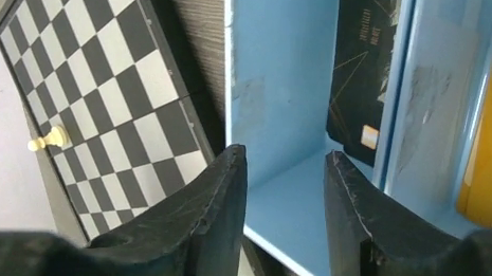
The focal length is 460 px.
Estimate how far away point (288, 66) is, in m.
0.20
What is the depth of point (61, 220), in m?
0.65
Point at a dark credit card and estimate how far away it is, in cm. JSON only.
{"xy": [363, 66], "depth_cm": 21.9}
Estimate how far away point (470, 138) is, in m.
0.19
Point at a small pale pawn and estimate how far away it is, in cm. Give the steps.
Location: (47, 138)
Edges: (35, 151), (65, 132)
Apparent size = √((65 − 35)² + (151 − 132)²) = 36 px
Physical size ≈ 3.3 cm
Depth = focal length × physical size ÷ apparent size = 460 × 3.3 ÷ 36 = 42.2 cm
